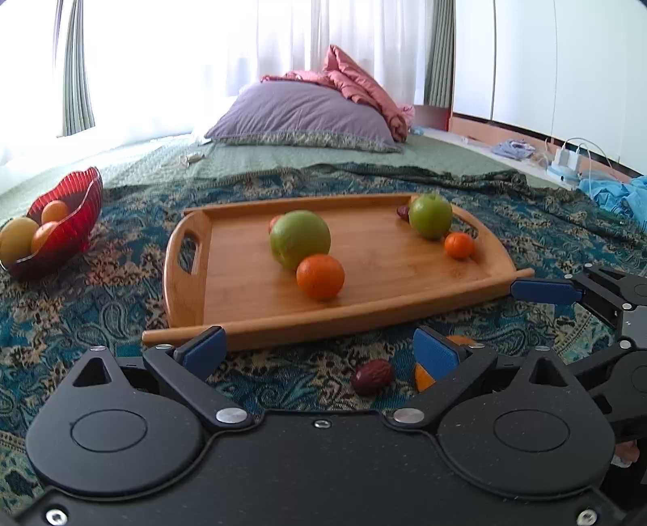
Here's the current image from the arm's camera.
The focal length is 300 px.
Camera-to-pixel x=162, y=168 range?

~756 mm

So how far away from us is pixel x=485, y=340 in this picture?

~225 mm

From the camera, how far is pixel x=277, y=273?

~296 mm

